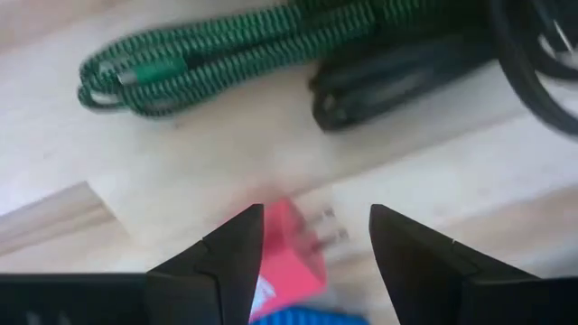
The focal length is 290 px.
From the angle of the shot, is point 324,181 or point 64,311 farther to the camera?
point 324,181

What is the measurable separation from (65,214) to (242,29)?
0.390 ft

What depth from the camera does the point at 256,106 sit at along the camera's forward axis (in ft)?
0.379

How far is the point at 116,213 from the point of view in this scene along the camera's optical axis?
0.444 ft

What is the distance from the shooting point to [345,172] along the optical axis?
0.129m

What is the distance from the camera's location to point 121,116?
0.116m

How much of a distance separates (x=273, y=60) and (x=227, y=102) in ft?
0.091

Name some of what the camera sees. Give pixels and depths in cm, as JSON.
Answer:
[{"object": "pink-red plug", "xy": [291, 257], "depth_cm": 10.8}]

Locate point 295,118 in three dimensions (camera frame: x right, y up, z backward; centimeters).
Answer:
(0.2, 1.9, -11.8)

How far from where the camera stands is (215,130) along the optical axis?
11.9cm

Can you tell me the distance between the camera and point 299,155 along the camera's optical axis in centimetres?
12.5

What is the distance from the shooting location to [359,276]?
0.510 feet

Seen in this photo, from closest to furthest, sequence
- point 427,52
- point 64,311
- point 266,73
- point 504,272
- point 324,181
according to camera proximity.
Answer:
1. point 64,311
2. point 504,272
3. point 427,52
4. point 266,73
5. point 324,181

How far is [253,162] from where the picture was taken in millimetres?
126

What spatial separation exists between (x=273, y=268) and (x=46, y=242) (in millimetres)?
117

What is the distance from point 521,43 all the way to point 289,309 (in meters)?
0.150

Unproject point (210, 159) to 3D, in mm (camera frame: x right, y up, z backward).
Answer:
(-34, 3, -125)

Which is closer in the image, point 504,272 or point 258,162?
point 504,272
